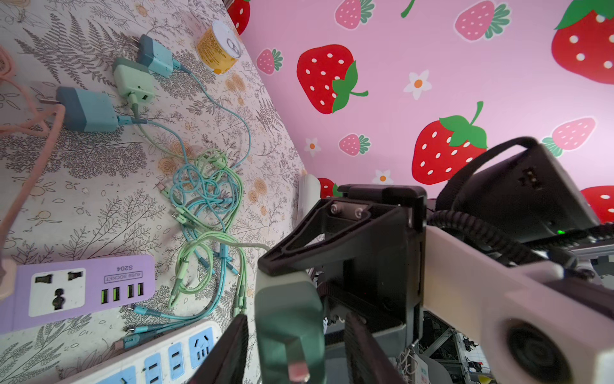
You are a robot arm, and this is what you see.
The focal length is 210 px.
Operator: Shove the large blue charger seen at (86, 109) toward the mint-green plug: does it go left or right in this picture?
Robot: right
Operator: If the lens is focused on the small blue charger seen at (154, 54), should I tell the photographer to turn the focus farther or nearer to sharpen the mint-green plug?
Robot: nearer
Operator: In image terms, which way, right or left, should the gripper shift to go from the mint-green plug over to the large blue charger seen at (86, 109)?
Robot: left
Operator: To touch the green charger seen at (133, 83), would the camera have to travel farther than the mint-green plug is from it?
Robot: yes
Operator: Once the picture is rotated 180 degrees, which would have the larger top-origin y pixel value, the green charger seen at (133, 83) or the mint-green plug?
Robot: the green charger
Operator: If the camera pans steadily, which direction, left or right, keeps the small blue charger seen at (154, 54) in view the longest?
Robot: left
